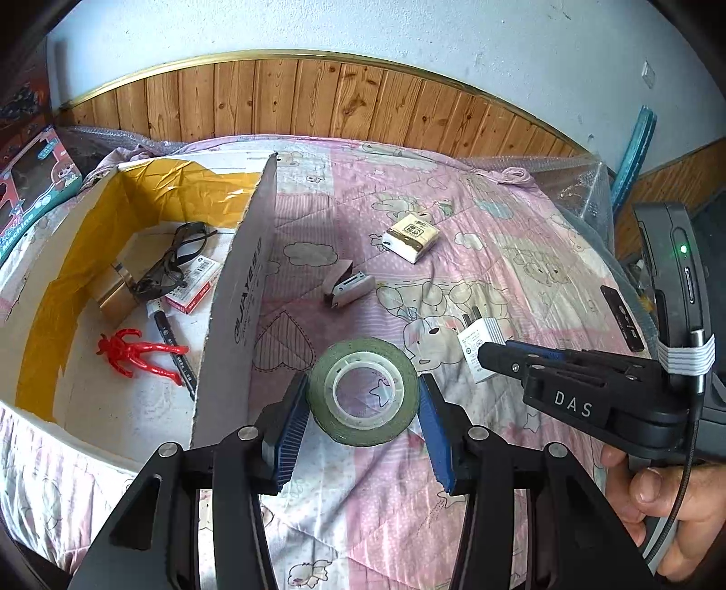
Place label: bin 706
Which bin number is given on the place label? Bin 706
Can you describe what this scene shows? A black two-fingered gripper holds a roll of tape above a bed covered with a pink and white quilt printed with cartoon animals. A box with a few small items inside sits on the left, and more small objects lie on the quilt. A hand holds a black device marked DAS on the right.
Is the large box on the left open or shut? The large box is open at the top.
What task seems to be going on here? Picking up small items, likely to put in the box
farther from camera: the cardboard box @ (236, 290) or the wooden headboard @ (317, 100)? wooden headboard
